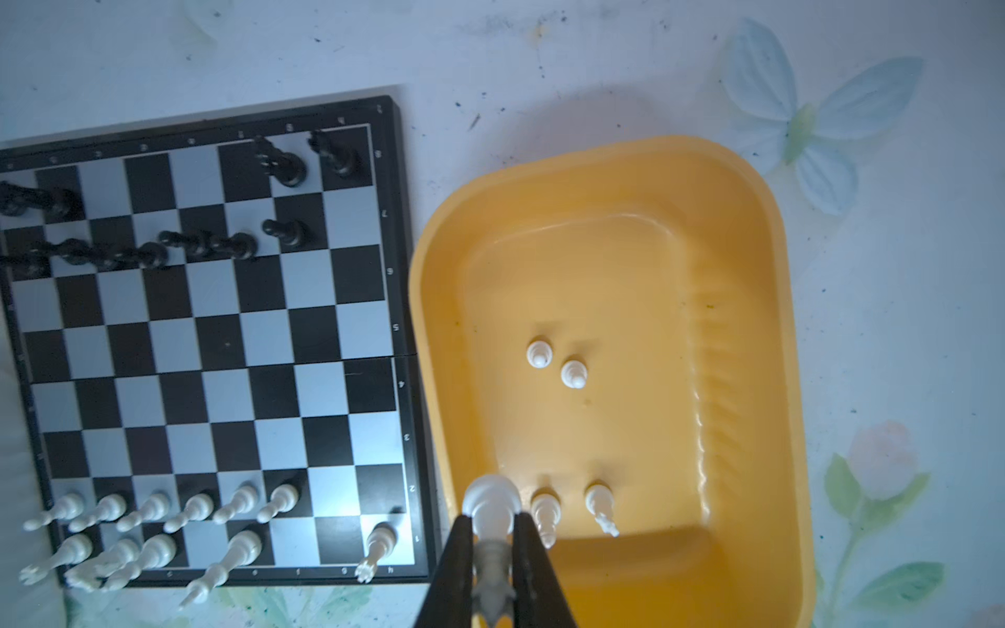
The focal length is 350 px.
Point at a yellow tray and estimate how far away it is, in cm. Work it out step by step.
Pixel: (750, 304)
Endpoints: (428, 410), (798, 375)
Span in the image = sqrt((798 - 428)^2 + (410 - 375)^2) = 372 px
Actual span: about 16.4 cm
Distance from the camera = focal length * actual span / span in the image = 350 * 16.4 / 372 = 15.4 cm
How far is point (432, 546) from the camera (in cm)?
22.9
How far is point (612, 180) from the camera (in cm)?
17.2
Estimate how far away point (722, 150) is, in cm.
14.7
